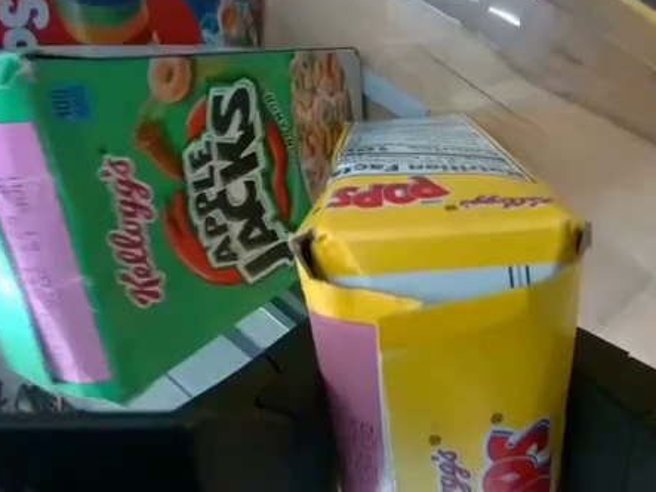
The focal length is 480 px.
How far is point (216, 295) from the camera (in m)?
0.116
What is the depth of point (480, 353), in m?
0.061
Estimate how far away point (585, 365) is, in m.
0.072
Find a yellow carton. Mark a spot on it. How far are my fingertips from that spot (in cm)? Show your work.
Where the fingertips would meet: pixel (432, 314), depth ≈ 11.0 cm
Yellow carton: pixel (428, 300), depth ≈ 5.8 cm
Forward = object depth − fingertip depth = 5.8 − 11.0 = -5.2 cm
Right of the fingertips ≈ -0.5 cm
Down from the fingertips ≈ -1.1 cm
Distance = √(forward² + right² + down²) = √((-5.2)² + (-0.5)² + (-1.1)²) = 5.3 cm
